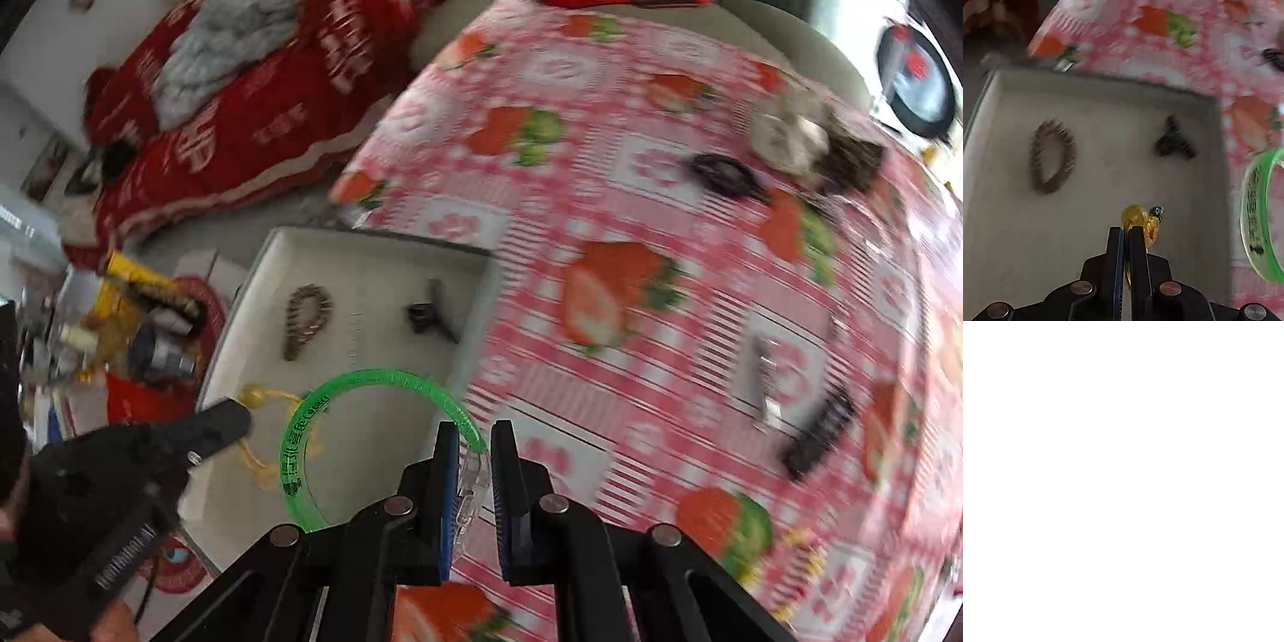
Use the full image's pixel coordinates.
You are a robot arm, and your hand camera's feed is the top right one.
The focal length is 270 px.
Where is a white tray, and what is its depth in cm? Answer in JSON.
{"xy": [981, 199], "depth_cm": 19.5}
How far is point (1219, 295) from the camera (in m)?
0.181
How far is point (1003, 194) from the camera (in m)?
0.200
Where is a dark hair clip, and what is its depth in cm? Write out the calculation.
Pixel: (1173, 142)
Opposite edges: (1154, 153), (1183, 135)
Size in the image = √((1183 − 1154)² + (153 − 135)²) = 34 px
Real size ≈ 3.0 cm
Depth = focal length × real size ÷ size in the image = 270 × 3.0 ÷ 34 = 23.8 cm
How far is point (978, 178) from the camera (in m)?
0.201
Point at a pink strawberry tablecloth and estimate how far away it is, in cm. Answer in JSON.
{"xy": [1168, 11], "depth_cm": 33.6}
